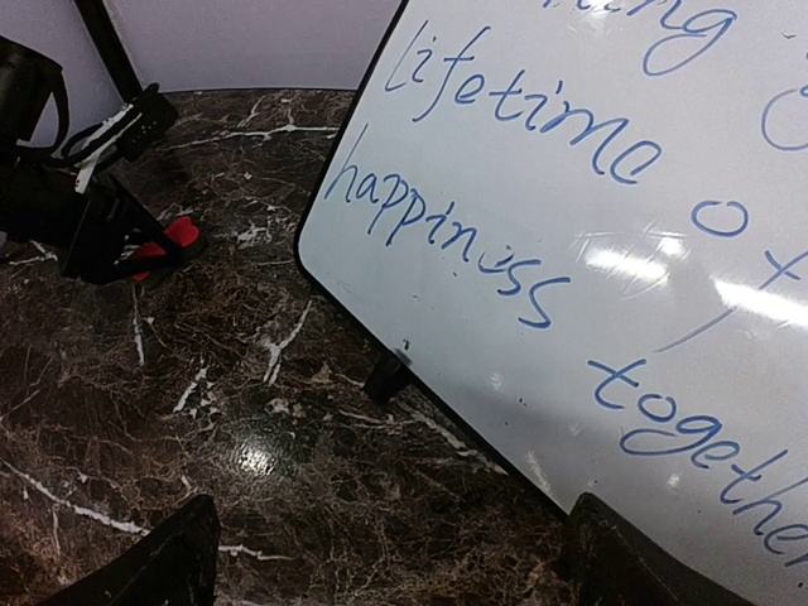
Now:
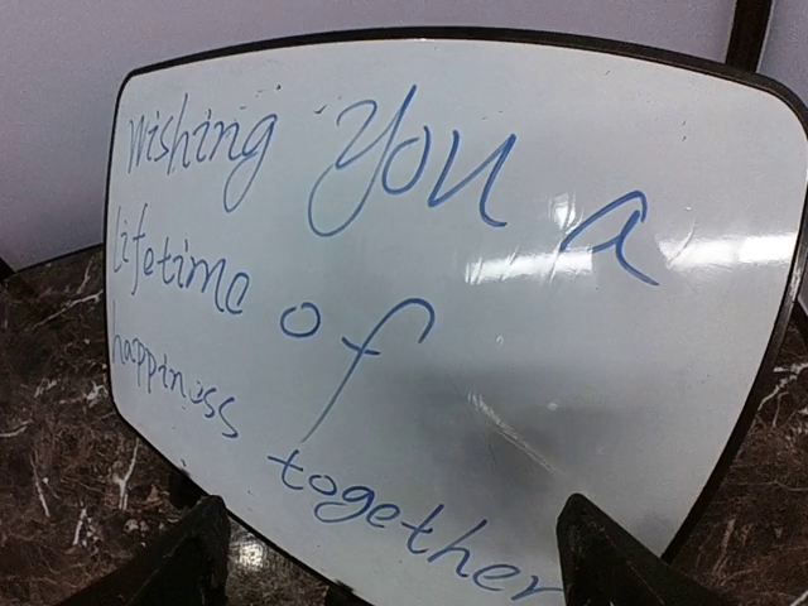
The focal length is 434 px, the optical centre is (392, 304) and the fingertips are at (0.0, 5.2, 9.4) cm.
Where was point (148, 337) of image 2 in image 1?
[425, 176]
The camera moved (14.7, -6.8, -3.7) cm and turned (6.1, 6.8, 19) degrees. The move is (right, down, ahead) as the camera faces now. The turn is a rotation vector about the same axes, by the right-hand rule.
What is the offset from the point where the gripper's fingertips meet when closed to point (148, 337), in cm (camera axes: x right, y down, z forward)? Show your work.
Same point in image 1: (425, 176)
Lens distortion: too large to triangulate
Depth by eye ≈ 27.9 cm
Right of the camera ≈ -17.7 cm
Down from the camera ≈ 2.4 cm
Offset = (right, down, depth) - fingertips = (-17.7, 2.4, 27.9) - (0.0, 5.2, 9.4) = (-17.7, -2.8, 18.5) cm
If I closed now, would that point be between the fingertips? no
